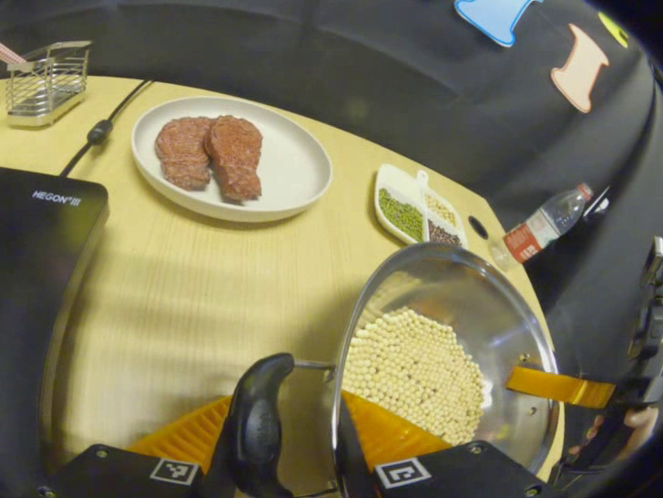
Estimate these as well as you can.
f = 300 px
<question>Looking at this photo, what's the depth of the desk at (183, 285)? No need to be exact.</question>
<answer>7 inches</answer>
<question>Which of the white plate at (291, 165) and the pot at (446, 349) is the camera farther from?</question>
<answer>the white plate</answer>
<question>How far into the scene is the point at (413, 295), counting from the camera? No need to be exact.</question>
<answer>9 inches</answer>
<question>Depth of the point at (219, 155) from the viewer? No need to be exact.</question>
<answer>9 inches</answer>
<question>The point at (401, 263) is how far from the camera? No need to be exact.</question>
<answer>8 inches</answer>
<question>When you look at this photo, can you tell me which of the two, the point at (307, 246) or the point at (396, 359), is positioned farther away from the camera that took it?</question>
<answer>the point at (307, 246)</answer>
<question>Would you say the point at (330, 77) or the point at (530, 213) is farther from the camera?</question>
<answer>the point at (530, 213)</answer>
